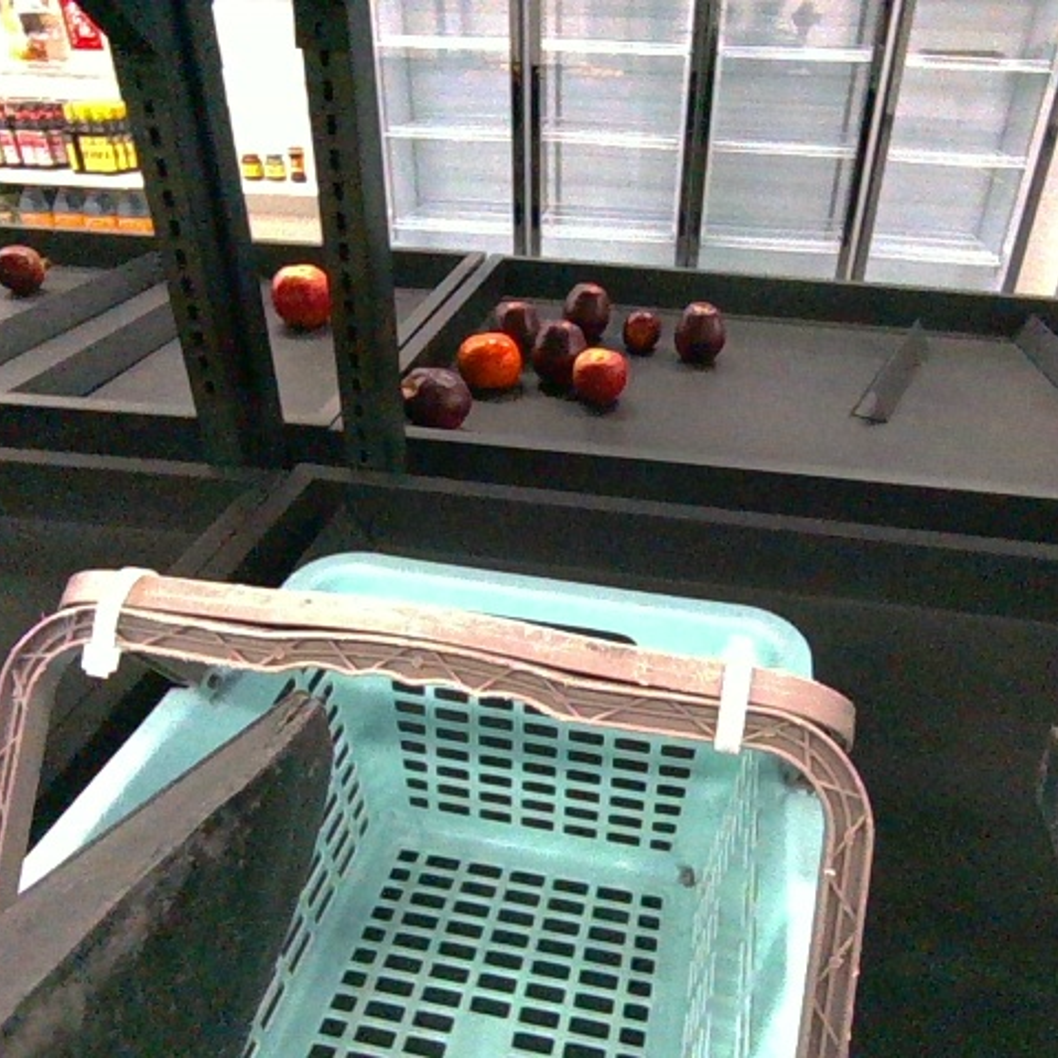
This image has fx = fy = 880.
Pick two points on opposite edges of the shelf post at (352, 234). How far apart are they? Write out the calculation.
True size: about 5.2 cm
Edge pixels: (324, 237), (385, 232)
Size in the image = sqrt((385 - 324)^2 + (237 - 232)^2) = 61 px
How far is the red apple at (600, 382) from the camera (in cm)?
118.9
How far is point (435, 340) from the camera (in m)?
1.24
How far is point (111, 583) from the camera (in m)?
0.30
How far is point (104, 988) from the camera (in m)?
0.06
